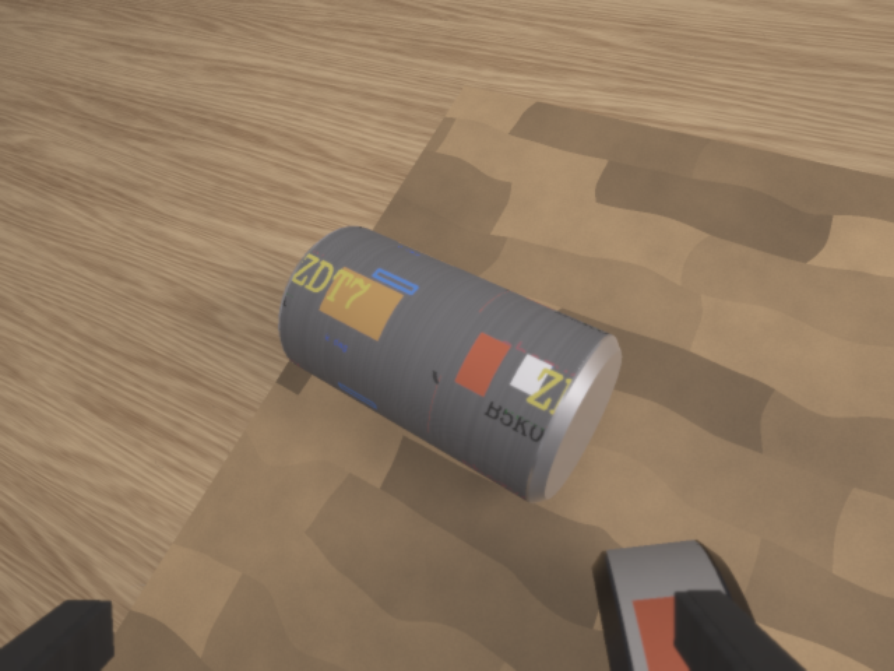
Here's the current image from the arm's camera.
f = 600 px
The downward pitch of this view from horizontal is 61°.
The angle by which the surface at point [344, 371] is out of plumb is 31°.
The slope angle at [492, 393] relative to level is 22°.
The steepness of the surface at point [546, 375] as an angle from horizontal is 1°.
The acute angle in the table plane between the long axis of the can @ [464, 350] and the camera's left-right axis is 33°.
